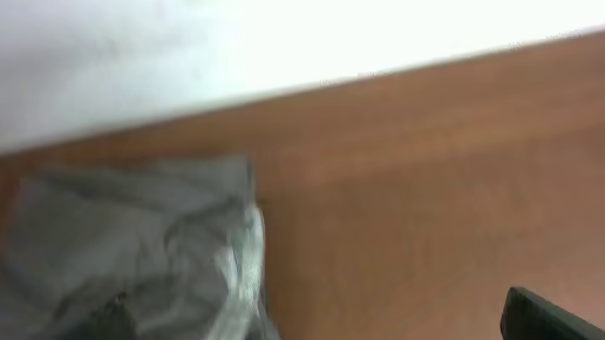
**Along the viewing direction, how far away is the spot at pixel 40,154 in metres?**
0.529

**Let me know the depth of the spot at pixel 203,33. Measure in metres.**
0.430

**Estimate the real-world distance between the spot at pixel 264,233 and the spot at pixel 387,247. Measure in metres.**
0.143

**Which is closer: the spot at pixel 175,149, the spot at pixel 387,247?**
spot at pixel 387,247

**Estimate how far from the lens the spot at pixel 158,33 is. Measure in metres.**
0.420

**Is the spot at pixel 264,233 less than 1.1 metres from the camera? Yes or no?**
Yes

